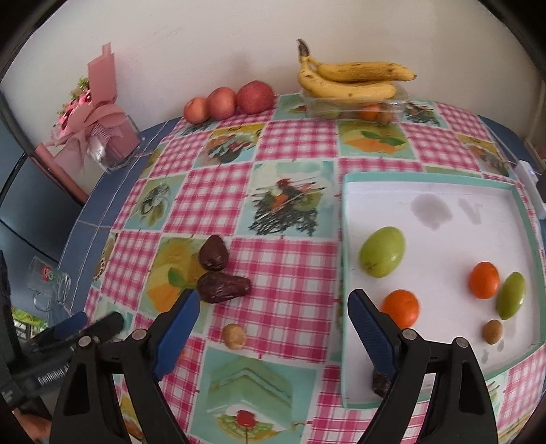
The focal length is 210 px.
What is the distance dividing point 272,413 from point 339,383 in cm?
7.0

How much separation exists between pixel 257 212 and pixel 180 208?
134 mm

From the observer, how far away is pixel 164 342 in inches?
2.66

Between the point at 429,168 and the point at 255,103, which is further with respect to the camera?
the point at 255,103

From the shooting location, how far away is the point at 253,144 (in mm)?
327

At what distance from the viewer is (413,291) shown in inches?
6.52

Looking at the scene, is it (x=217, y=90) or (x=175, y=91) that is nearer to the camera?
(x=217, y=90)

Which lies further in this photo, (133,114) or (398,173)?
(133,114)

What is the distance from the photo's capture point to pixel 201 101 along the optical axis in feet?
1.32

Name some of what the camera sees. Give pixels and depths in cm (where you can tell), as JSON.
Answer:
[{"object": "clear holder", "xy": [103, 133]}, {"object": "date", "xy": [380, 384], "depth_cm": 11.7}, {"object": "loose nut", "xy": [234, 337], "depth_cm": 17.4}, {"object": "dates", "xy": [217, 273], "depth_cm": 20.7}, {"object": "white tray", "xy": [444, 202], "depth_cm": 19.5}, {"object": "glass mug", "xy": [51, 283]}]

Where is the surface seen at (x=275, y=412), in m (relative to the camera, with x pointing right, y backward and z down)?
(0.003, -0.145, 0.167)

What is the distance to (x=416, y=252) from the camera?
0.18 metres

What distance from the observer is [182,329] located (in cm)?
8.5

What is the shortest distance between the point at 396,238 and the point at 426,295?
2.80 inches

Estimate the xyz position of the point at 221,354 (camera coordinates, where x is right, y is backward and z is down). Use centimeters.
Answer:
(-5.1, -18.6, 12.3)

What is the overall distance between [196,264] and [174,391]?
162 mm

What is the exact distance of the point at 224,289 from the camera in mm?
197

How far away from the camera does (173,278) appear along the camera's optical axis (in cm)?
24.6
